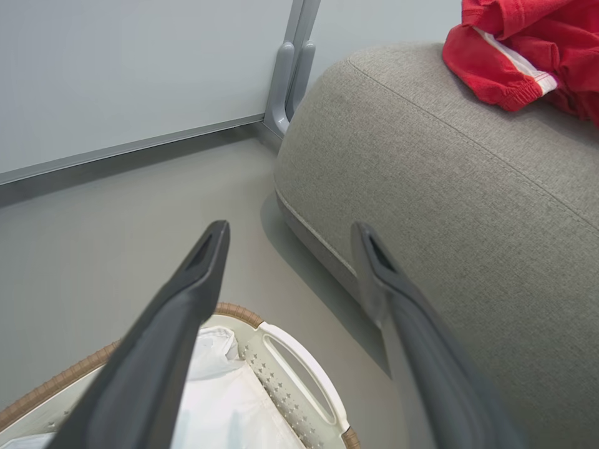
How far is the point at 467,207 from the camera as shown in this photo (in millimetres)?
296

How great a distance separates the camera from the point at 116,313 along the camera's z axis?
39.8cm

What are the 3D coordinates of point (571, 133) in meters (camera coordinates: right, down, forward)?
(0.276, -0.092, 0.309)

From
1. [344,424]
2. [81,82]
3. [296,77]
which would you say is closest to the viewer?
[344,424]

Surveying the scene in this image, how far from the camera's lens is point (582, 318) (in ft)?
0.860

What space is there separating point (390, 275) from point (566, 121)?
1.212 ft

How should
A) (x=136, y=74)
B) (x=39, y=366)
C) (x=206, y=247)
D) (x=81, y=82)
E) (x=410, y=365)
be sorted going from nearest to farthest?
(x=410, y=365)
(x=206, y=247)
(x=39, y=366)
(x=81, y=82)
(x=136, y=74)

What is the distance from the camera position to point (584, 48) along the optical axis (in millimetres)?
269

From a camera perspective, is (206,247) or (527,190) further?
(527,190)

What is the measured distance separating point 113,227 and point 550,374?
1.911 feet

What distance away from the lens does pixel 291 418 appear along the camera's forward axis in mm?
317

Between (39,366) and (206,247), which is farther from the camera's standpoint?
(39,366)

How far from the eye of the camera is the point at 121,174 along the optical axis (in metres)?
0.558

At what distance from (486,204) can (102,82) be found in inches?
19.91

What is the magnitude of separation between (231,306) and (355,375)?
0.828 feet

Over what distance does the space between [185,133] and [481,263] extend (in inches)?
20.99

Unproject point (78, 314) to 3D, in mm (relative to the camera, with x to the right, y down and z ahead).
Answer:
(-289, 119, 383)

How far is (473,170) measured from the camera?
0.293 metres

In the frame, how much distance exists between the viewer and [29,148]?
400mm

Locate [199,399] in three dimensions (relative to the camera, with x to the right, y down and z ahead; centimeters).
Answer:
(-10.4, 18.4, 31.8)

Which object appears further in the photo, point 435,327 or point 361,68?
point 361,68

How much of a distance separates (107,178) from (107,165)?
0.037 m

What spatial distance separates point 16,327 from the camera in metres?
0.350
